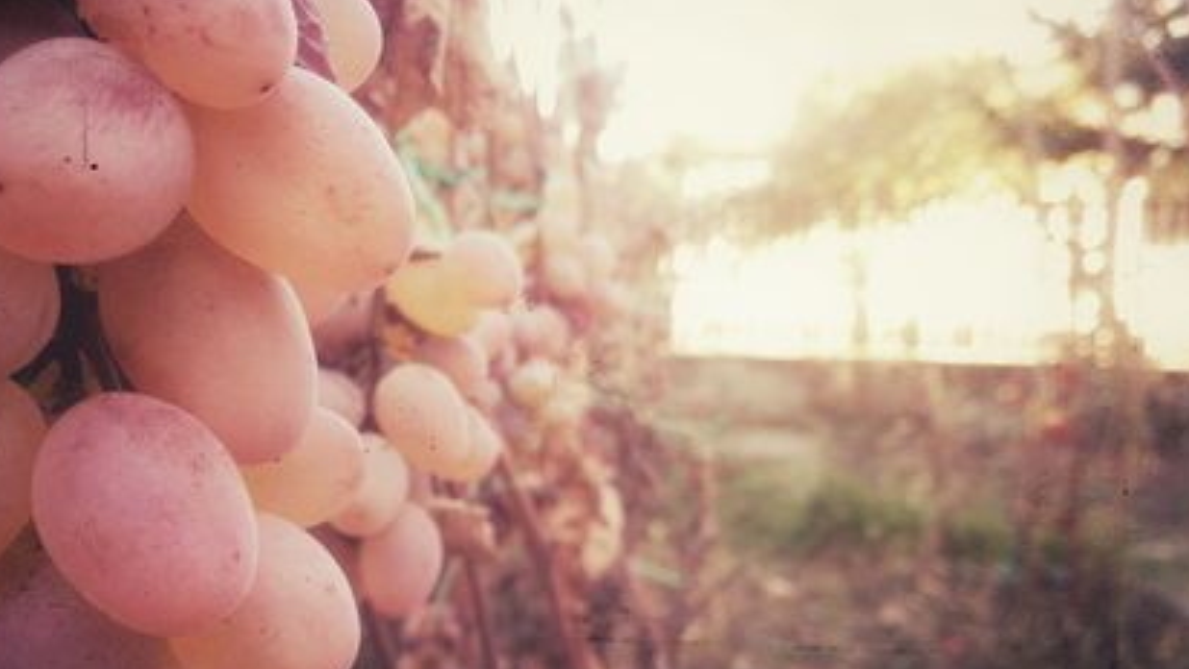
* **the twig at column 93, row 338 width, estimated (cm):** 0.3
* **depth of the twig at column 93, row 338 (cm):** 14.9
